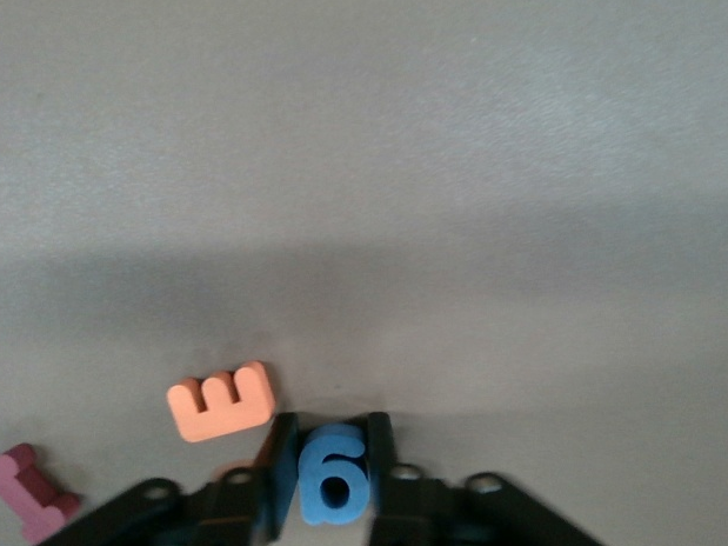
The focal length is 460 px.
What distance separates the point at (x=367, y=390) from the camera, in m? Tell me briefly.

The camera is 0.155 metres from the point at (x=367, y=390).

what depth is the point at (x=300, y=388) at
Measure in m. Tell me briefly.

Looks like 0.155 metres.

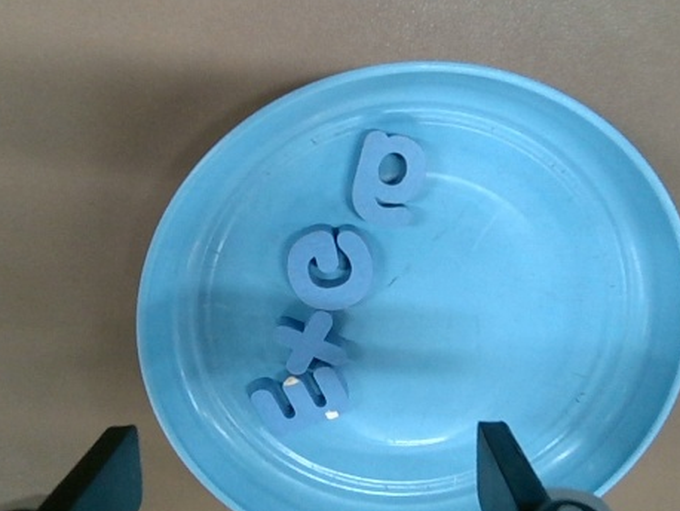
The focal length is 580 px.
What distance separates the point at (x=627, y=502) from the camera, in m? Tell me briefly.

The camera is 0.259 metres from the point at (x=627, y=502).

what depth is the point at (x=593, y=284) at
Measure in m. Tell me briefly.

Looks like 0.216 metres.

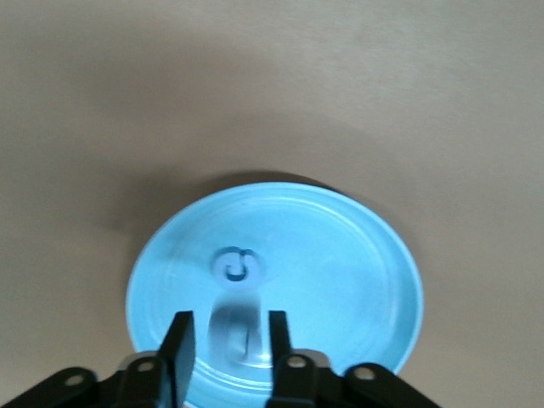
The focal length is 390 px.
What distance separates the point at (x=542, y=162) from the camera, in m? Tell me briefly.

The camera is 0.255 metres from the point at (x=542, y=162).

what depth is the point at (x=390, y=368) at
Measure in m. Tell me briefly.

Looks like 0.282 metres.

